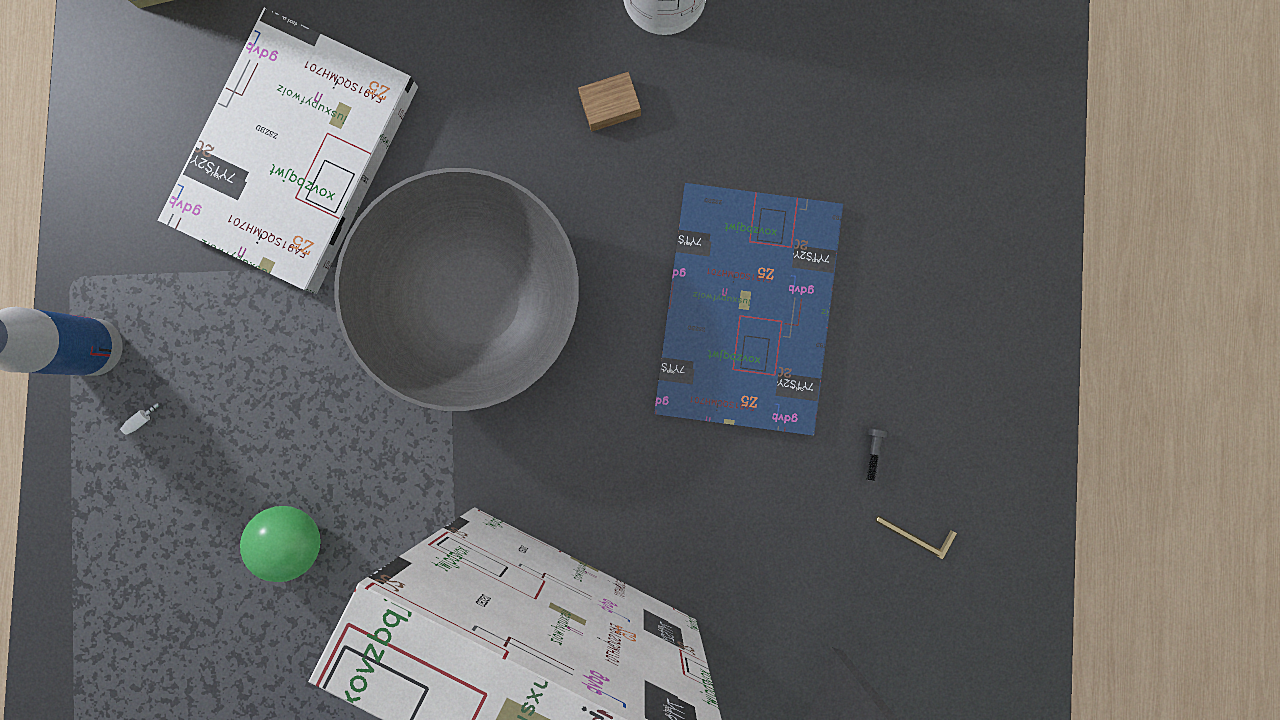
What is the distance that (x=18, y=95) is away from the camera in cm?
136.0

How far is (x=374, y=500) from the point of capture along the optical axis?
2.418 feet

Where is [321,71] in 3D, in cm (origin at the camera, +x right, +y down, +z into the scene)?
(-24.8, -22.4, 72.5)

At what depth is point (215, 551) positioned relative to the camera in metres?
0.735

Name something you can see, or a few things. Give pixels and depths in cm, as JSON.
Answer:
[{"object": "book", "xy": [289, 151], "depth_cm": 72.3}, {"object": "box", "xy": [511, 637], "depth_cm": 46.5}]

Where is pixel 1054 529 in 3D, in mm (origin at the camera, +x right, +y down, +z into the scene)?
(327, 134, 736)

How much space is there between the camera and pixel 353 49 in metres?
0.726

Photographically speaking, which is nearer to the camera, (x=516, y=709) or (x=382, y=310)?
(x=516, y=709)

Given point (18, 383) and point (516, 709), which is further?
point (18, 383)

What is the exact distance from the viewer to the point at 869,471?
28.68 inches

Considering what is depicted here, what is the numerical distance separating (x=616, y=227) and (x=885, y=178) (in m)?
0.219

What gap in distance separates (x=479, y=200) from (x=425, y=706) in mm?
399

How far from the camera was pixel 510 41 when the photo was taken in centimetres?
75.3

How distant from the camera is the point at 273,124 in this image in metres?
0.723

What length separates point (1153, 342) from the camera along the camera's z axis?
134.5 centimetres

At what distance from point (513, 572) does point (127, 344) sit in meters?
0.388

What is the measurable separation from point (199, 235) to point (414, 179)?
188mm

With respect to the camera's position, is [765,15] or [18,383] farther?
[18,383]
